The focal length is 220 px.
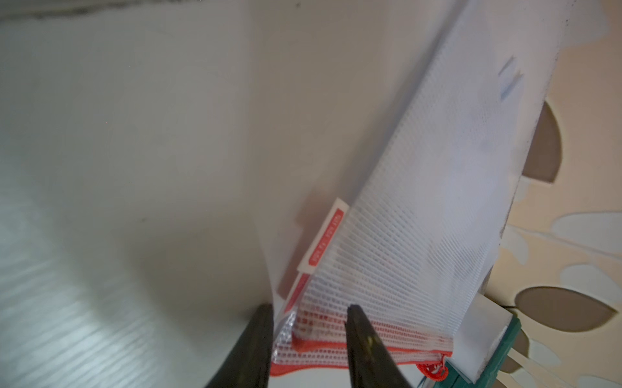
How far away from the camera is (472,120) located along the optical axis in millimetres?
134

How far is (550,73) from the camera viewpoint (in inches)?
8.03

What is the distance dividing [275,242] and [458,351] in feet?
1.075

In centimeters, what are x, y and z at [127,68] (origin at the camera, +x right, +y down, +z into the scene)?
(-4.1, -2.6, 4.8)

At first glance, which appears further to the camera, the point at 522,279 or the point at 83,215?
the point at 522,279

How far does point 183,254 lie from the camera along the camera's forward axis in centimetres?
6.9

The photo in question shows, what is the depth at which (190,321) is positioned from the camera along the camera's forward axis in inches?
3.04

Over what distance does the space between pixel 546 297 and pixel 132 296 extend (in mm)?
504

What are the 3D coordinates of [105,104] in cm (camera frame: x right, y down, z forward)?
(-4.5, -1.8, 4.8)

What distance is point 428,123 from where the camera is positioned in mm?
107

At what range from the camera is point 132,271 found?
0.062 meters

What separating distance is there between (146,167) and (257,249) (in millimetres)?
44

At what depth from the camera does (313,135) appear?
0.080 meters

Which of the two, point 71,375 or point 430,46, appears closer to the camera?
point 71,375

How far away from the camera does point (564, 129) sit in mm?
243

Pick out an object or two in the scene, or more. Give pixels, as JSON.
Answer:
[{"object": "bags", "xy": [420, 219]}]

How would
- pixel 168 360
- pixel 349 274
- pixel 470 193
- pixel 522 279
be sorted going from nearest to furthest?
pixel 168 360 < pixel 349 274 < pixel 470 193 < pixel 522 279
